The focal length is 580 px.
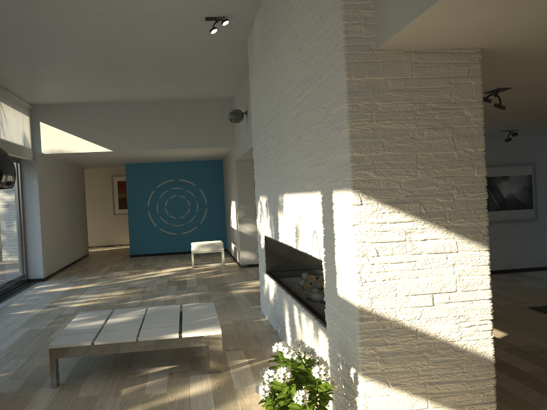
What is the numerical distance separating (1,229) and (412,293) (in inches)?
301

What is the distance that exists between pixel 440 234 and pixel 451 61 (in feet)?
2.78

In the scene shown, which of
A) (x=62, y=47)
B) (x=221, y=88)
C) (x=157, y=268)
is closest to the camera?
(x=62, y=47)

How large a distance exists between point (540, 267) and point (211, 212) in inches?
300

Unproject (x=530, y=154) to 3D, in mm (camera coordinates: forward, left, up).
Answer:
(8326, -3684, 718)

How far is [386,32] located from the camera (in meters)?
2.62

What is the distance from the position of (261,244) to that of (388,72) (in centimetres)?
355

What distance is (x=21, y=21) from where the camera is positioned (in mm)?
5424

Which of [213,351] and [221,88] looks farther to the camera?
[221,88]

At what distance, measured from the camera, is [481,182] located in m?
2.86

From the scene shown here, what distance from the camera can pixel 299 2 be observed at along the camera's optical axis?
144 inches

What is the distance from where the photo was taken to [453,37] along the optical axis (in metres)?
2.62

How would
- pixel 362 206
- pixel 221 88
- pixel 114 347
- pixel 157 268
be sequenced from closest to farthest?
pixel 362 206, pixel 114 347, pixel 221 88, pixel 157 268

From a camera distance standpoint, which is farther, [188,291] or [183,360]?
[188,291]

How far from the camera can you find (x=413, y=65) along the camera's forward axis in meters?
2.80

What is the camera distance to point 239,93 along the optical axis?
9.20 metres

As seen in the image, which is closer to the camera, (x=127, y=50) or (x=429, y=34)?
(x=429, y=34)

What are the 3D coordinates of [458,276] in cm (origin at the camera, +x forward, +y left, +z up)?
(285, -91, -35)

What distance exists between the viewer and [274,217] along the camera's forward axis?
5190 mm

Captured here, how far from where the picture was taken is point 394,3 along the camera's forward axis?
2.51 metres

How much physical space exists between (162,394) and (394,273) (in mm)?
1903

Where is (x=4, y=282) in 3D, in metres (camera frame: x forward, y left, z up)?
(8.76, 4.11, -1.18)

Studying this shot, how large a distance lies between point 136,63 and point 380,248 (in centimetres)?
545
